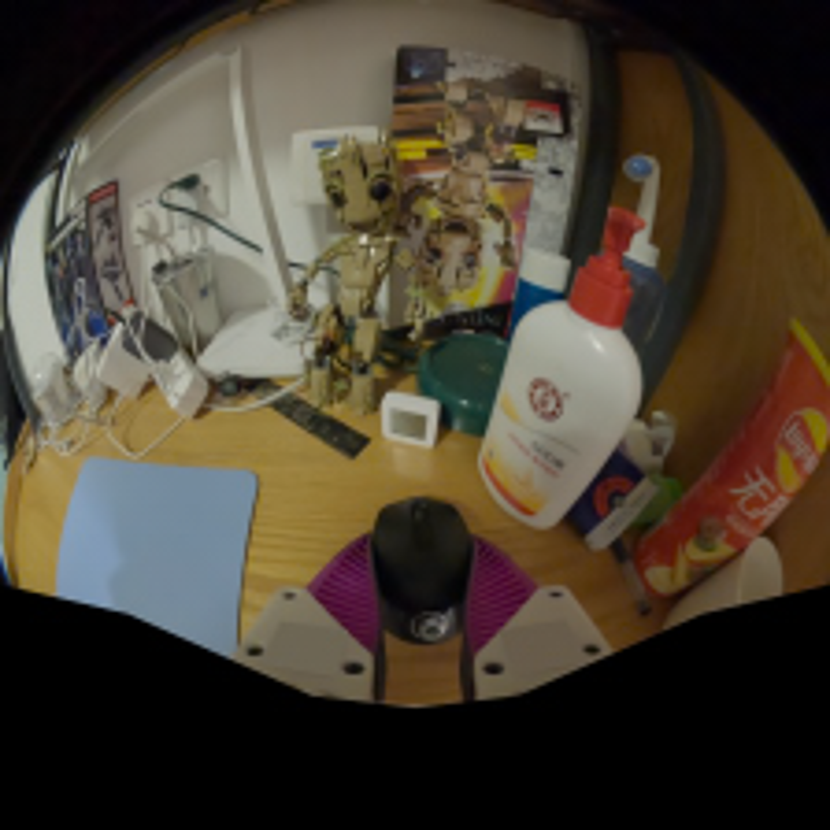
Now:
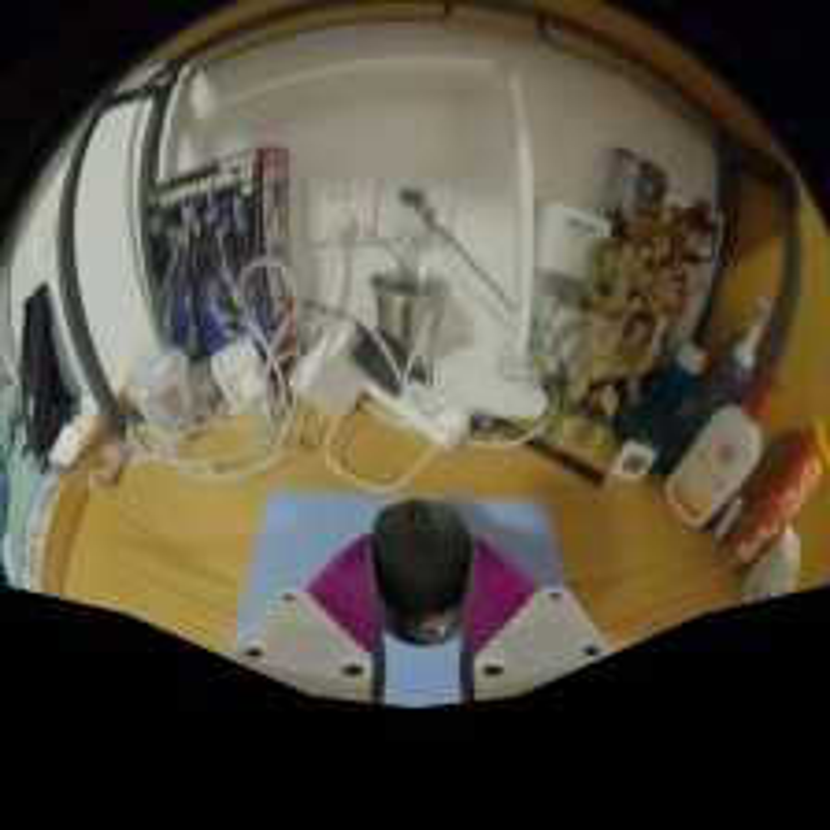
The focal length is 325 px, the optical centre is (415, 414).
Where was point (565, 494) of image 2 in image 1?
[292, 464]
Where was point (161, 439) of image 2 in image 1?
[51, 428]
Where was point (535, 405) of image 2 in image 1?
[298, 360]
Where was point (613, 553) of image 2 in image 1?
[331, 553]
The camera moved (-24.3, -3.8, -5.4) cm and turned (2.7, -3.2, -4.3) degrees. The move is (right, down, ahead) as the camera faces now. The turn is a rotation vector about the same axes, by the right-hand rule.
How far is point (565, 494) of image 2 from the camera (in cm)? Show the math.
Same point in image 1: (292, 464)
Lens distortion: too large to triangulate
Estimated depth: about 30.3 cm
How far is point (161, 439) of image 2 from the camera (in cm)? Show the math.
Same point in image 1: (51, 428)
Lens distortion: too large to triangulate
Estimated depth: about 31.1 cm
